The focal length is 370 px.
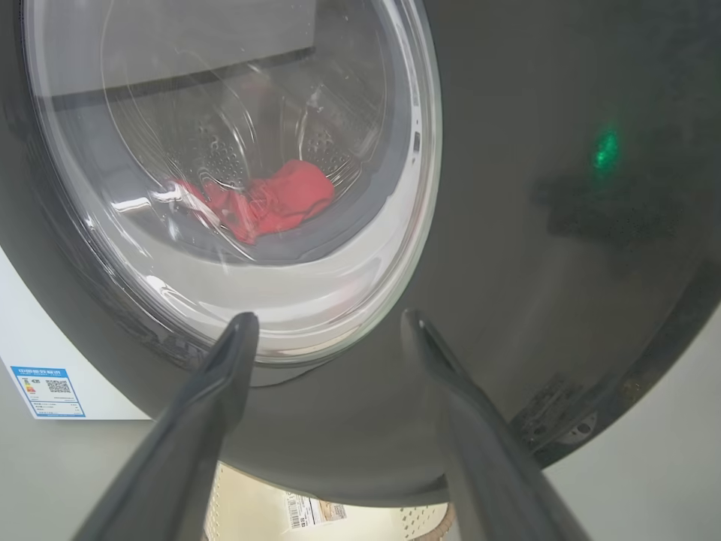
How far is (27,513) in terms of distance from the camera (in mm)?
413

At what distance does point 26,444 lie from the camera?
0.476 metres

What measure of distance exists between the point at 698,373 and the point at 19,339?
1350 millimetres

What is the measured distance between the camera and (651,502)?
621 mm

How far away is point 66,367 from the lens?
439 mm

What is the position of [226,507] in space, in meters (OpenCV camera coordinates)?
(-0.177, 0.315, 0.470)

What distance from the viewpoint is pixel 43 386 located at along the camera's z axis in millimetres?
451

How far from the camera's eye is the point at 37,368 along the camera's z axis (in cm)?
43.2

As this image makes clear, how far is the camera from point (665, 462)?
0.695 metres

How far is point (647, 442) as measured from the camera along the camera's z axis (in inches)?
28.47

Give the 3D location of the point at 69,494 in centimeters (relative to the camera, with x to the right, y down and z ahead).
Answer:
(-38.4, 29.9, 44.2)

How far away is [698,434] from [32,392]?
3.875 feet

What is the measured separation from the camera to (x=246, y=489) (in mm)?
493

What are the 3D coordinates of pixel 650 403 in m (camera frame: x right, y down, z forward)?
(0.613, 0.281, 0.813)
